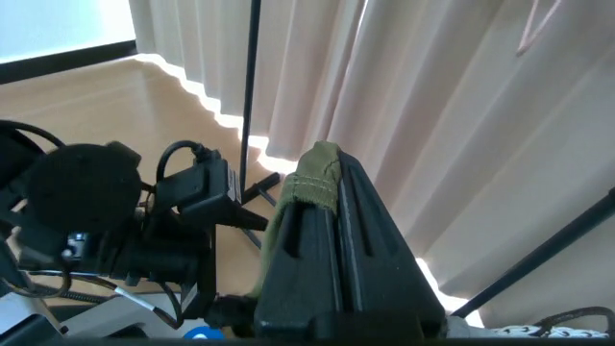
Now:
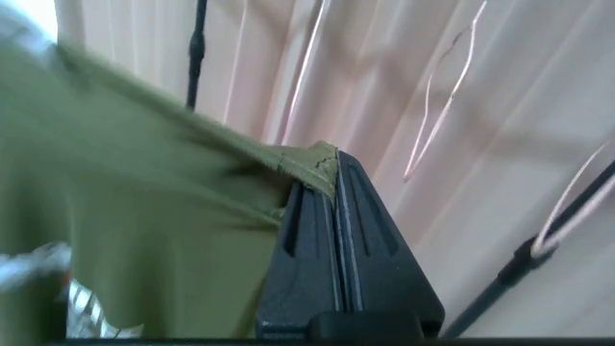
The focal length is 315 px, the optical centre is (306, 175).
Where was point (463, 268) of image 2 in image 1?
[549, 205]
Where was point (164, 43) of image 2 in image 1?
out of view
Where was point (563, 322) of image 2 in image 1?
out of view
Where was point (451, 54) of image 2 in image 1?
out of view
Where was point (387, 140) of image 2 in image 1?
[473, 57]
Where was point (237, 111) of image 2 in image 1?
[304, 35]
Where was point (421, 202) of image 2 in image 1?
[506, 129]
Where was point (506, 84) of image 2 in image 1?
out of view
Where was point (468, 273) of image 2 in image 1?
[554, 210]
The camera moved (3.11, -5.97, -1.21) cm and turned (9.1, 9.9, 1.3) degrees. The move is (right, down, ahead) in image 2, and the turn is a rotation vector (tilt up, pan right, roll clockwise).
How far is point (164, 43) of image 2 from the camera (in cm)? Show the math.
In image 1: out of view, so can't triangulate
Depth by eye ~ 90.8 cm
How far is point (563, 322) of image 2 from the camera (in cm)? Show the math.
In image 1: out of view, so can't triangulate
Depth by eye ~ 72.1 cm
